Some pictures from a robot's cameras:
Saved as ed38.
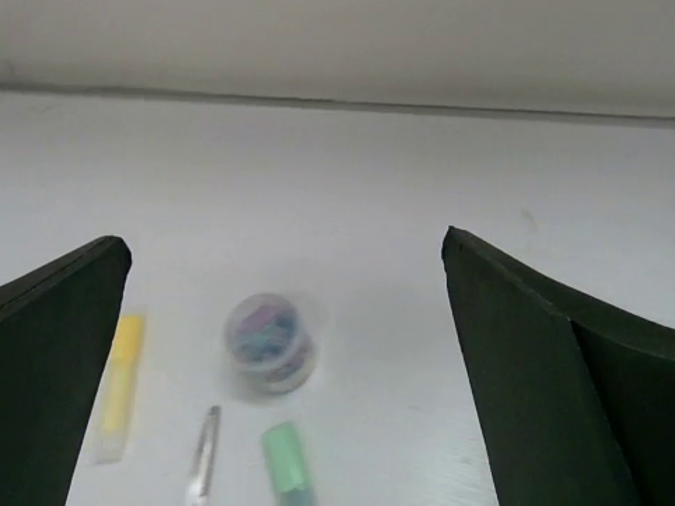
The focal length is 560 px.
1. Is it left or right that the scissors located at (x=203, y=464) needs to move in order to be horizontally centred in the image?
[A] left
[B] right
[B] right
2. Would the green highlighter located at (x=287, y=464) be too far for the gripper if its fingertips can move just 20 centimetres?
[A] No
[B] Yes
[B] Yes
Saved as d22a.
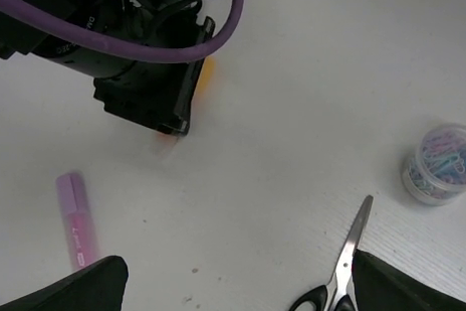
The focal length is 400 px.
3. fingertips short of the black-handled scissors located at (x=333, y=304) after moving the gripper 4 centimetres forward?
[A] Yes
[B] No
[A] Yes
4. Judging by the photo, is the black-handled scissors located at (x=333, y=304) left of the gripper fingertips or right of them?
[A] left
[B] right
[B] right
